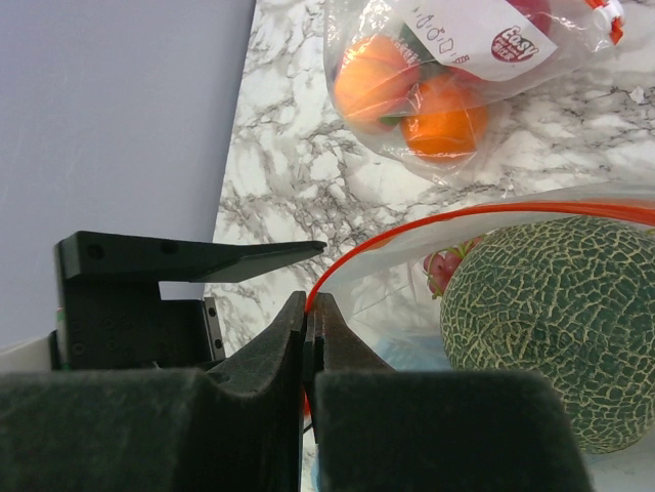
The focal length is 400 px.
So which is further, the spot at pixel column 154, row 357 or the melon at column 558, row 318?
Answer: the spot at pixel column 154, row 357
Depth estimate for the spot at pixel column 595, row 36, please. Use mm.
Answer: 225 millimeters
The spot at pixel column 52, row 274 is it farther from camera than the spot at pixel column 32, row 42?
Answer: yes
From the camera's point of view, is the spot at pixel column 180, row 107 more than 300 millimeters away?
Answer: yes
